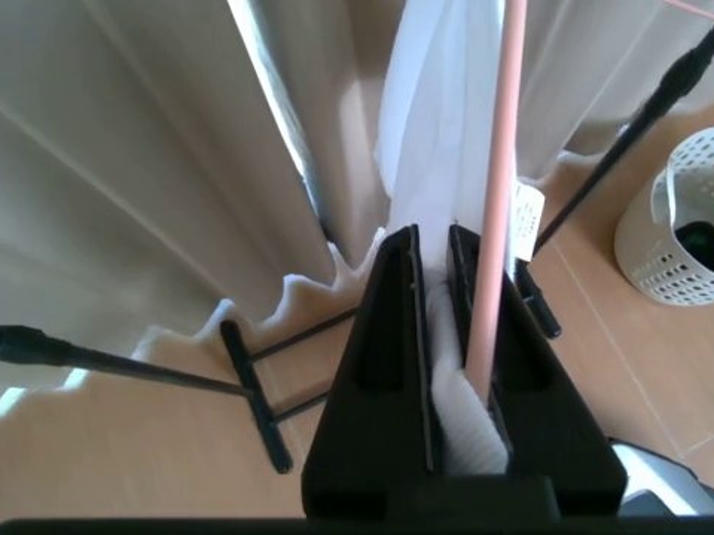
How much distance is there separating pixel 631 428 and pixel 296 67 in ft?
3.796

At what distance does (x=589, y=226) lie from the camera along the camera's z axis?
1345mm

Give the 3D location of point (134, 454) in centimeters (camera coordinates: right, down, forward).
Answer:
(-56.1, 47.5, 127.7)

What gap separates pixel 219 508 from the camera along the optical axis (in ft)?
3.945

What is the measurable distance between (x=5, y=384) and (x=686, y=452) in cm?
170.6

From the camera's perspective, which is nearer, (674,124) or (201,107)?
(201,107)

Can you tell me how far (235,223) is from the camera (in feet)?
3.088

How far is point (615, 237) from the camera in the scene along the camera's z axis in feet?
4.286

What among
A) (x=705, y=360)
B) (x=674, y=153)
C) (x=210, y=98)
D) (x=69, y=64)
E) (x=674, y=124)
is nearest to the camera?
(x=69, y=64)

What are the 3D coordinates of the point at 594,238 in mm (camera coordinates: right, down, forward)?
(679, -84, 1332)

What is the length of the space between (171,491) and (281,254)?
65.0 centimetres

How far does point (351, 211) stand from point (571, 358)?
705 mm

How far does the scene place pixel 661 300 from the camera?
1219mm

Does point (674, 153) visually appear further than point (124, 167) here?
Yes

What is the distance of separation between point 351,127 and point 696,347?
108.7 cm

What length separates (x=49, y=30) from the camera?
0.460 m

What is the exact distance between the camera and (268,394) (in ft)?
4.211

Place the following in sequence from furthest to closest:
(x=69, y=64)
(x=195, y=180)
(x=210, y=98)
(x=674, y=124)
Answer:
(x=674, y=124), (x=195, y=180), (x=210, y=98), (x=69, y=64)

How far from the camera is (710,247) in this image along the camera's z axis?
123.2 cm

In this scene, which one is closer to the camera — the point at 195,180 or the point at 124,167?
the point at 124,167

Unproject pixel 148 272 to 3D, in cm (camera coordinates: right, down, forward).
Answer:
(-39.2, 1.0, 95.2)

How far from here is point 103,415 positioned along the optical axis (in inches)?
52.19

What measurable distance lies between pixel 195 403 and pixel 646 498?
3.495ft
